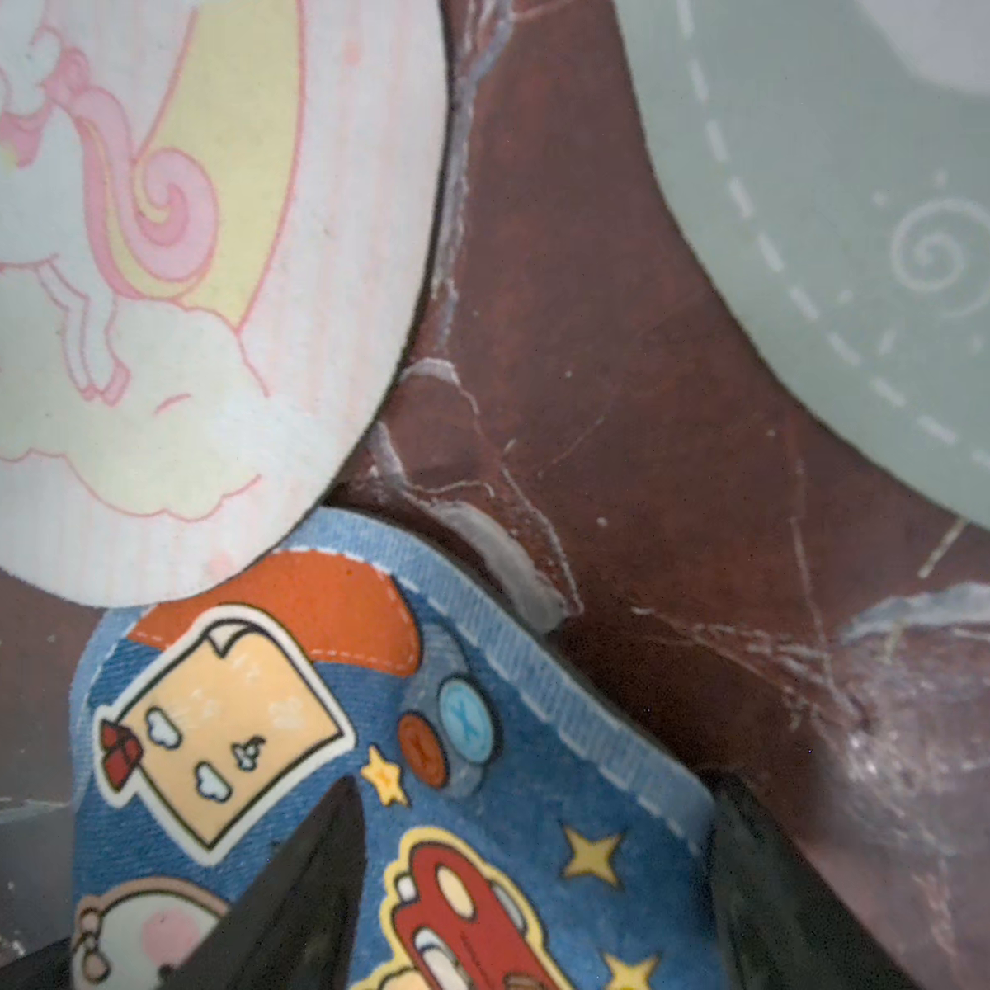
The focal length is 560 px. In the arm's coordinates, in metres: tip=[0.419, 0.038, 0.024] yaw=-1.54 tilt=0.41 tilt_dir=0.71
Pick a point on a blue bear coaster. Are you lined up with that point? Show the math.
Blue bear coaster: pixel (348, 665)
Going straight down, the gripper lands at: (532, 804)
Gap right in the image ~ -0.038 m
Gap up in the image ~ 0.016 m
Image right, in the arm's axes = (cos(yaw), sin(yaw)) = (cos(-1.54), sin(-1.54)) = (0.031, -1.000)
Image up, in the arm's axes = (-sin(yaw), cos(yaw)) = (1.000, 0.031)
Move = gap right * image right + gap up * image up = -0.038 * (0.031, -1.000) + 0.016 * (1.000, 0.031) = (0.015, 0.038) m
Goal = tip + move = (0.419, 0.038) + (0.015, 0.038) = (0.434, 0.076) m
Distance to move = sqrt(0.015**2 + 0.038**2) = 0.041 m
Lined up (within 0.02 m)? 0.041 >= 0.02, so no
